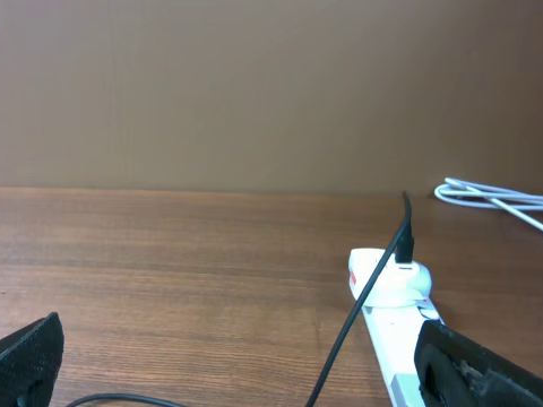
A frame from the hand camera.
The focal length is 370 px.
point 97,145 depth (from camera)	59.0 centimeters
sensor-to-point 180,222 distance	52.5 centimeters
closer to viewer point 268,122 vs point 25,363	point 25,363
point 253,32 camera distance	52.7 centimeters
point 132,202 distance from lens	57.6 centimeters
